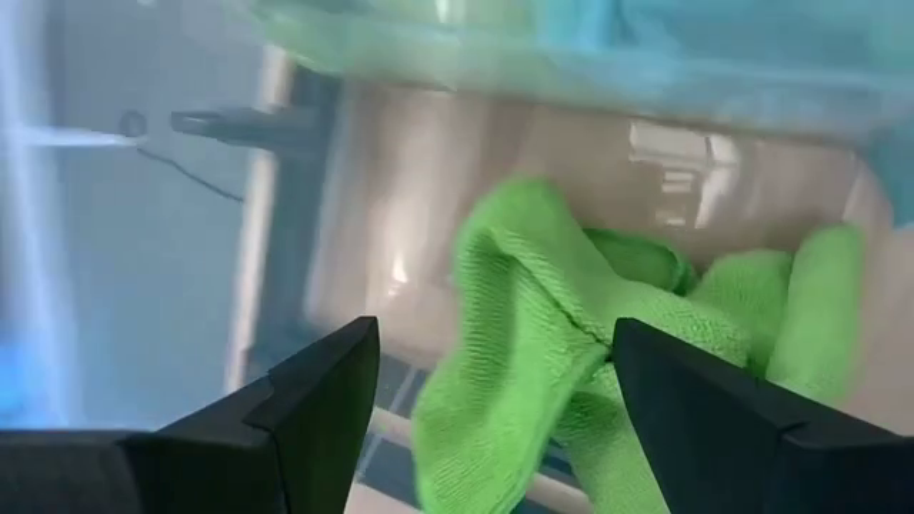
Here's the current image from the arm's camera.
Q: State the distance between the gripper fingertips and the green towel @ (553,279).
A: Roughly 43 mm.
